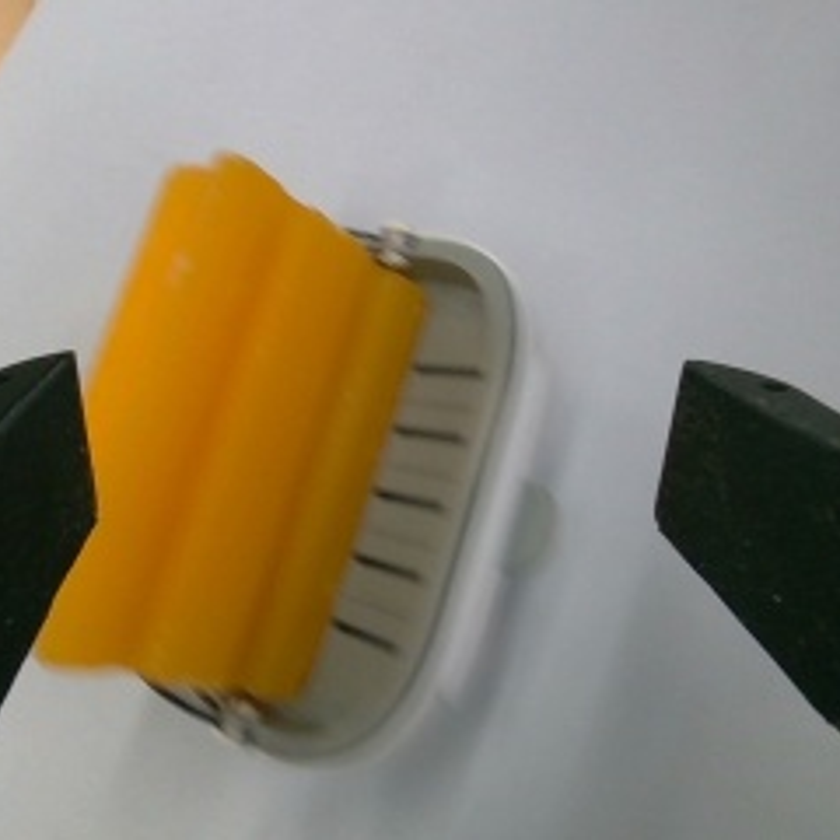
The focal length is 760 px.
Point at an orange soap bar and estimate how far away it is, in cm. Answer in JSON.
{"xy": [257, 358], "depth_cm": 17.9}
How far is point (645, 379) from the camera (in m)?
0.220
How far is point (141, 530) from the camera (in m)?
0.168
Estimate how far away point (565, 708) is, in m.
0.205
